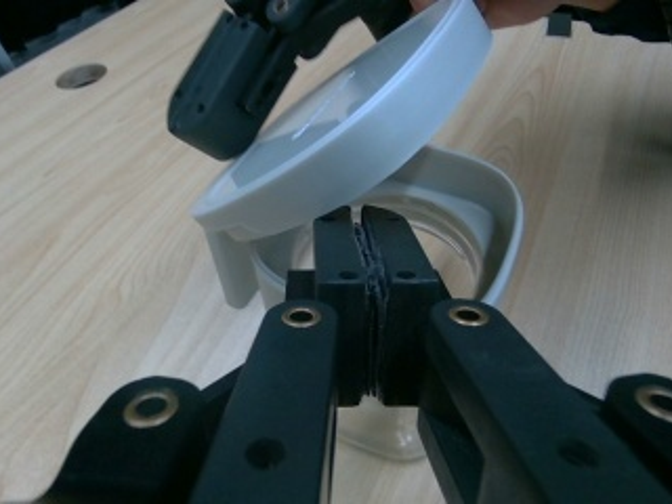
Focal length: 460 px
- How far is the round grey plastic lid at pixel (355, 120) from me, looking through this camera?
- Close to 9.1 centimetres.
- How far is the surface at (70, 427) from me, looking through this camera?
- Close to 20.8 centimetres.
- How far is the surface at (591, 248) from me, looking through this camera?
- Close to 26.0 centimetres.
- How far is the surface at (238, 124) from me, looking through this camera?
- Close to 15.7 centimetres.
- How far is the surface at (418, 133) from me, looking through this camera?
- Close to 9.6 centimetres.
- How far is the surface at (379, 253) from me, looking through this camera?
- Close to 9.5 centimetres.
